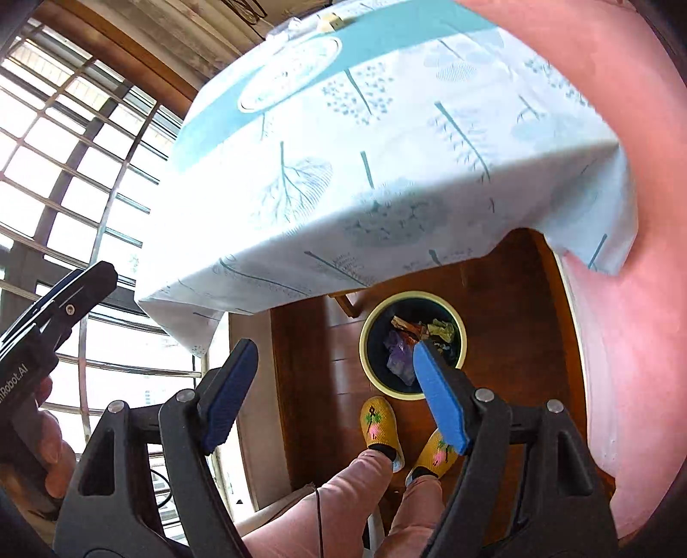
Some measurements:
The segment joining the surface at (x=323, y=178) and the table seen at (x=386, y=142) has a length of 6.3cm.
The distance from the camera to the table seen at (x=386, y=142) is 20.3cm.
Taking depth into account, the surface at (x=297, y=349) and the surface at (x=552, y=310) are 89.3cm apart.
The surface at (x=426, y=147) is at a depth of 18.3cm.
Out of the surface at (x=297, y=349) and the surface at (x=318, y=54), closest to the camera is the surface at (x=318, y=54).
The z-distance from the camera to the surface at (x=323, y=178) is 22.2cm.
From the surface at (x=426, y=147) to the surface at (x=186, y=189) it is 36.3cm.
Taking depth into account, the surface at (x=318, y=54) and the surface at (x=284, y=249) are 33.6cm apart.
